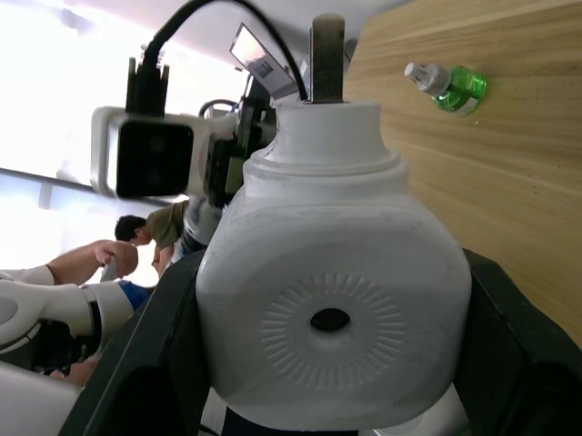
What's the z-distance of the green liquid bottle from the camera? (in meters)
The z-distance from the camera to the green liquid bottle is 0.331 metres.
What is the true 3D distance from the green liquid bottle at (457,88) to the white cap at (431,77)? (in meters)
The segment joining the green liquid bottle at (457,88) and the white cap at (431,77) has a length of 0.029 metres.
Find the distance between the white cap at (431,77) and the camera. (in meters)
The range from the camera to the white cap at (431,77) is 0.326 metres.
The white cap at (431,77) — real length? (in meters)
Taking its longest dimension, the white cap at (431,77) measures about 0.044 metres.
